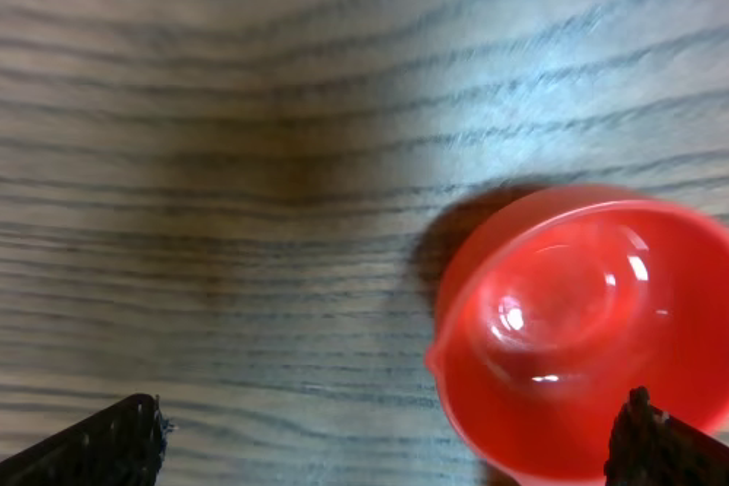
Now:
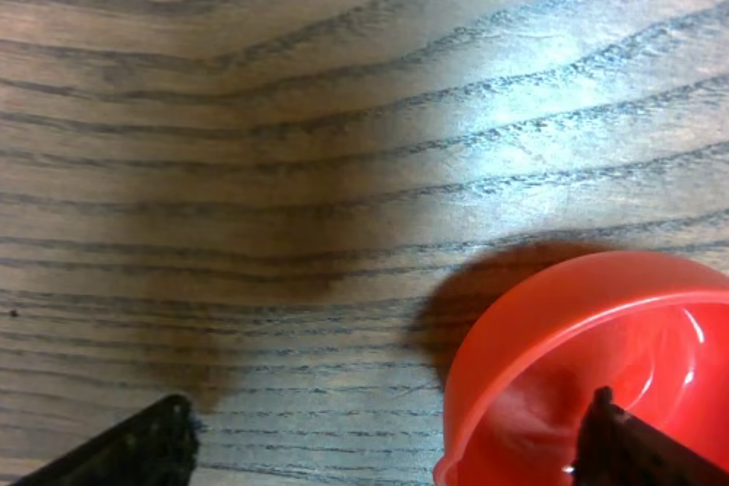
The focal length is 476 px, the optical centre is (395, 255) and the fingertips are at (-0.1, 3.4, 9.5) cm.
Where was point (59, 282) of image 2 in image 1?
[111, 221]
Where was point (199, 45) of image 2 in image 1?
[230, 20]
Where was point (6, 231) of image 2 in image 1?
[68, 177]
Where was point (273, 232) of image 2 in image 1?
[290, 178]
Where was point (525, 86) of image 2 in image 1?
[502, 52]
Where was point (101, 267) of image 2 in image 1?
[146, 209]
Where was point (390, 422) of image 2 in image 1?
[390, 344]
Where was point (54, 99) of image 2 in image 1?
[111, 66]
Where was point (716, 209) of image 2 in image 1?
[664, 157]
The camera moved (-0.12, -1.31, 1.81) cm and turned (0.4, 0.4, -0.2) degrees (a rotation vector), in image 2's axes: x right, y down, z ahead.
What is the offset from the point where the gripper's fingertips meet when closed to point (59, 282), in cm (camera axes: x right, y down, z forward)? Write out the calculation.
Match in image 1: (111, 221)
Lens distortion: small
Corrected for the turn = (111, 221) rotated by (-0.4, -0.4, 0.2) degrees = (107, 223)
Parallax in y = 223 - 282 = -59 px
Pixels from centre = 223 - 255 = -32 px
Depth = (focal length * move down - pixels from centre * move ahead) / parallax = (476 * (-1.31) - (-32) * 1.81) / (-59) = (-623.56 - (-57.92)) / (-59) = -565.64 / (-59) = 9.6 cm
Right of the camera = (x - centre x) * depth / focal length = (59 - 395) * 9.6 / 476 = -6.8 cm
Down from the camera = (y - centre y) * depth / focal length = (282 - 255) * 9.6 / 476 = 0.5 cm
From the fingertips = (right, down, depth) - fingertips = (-6.8, 0.5, 9.6) - (-0.1, 3.4, 9.5) = (-6.7, -2.9, 0.1) cm
Between the fingers? no
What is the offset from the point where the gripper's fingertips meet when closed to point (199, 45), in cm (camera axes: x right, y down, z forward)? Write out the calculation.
Match in image 1: (230, 20)
Lens distortion: small
Corrected for the turn = (230, 20) rotated by (-0.4, -0.4, 0.2) degrees = (228, 23)
Parallax in x = 228 - 199 = 29 px
Pixels from centre = 228 - 395 = -167 px
Depth = (focal length * move right - pixels from centre * move ahead) / parallax = (476 * (-0.12) - (-167) * 1.81) / 29 = (-57.12 - (-302.27)) / 29 = 245.15 / 29 = 8.5 cm
Right of the camera = (x - centre x) * depth / focal length = (199 - 395) * 8.5 / 476 = -3.5 cm
Down from the camera = (y - centre y) * depth / focal length = (45 - 255) * 8.5 / 476 = -3.8 cm
From the fingertips = (right, down, depth) - fingertips = (-3.5, -3.8, 8.5) - (-0.1, 3.4, 9.5) = (-3.4, -7.2, -1.0) cm
Between the fingers? no
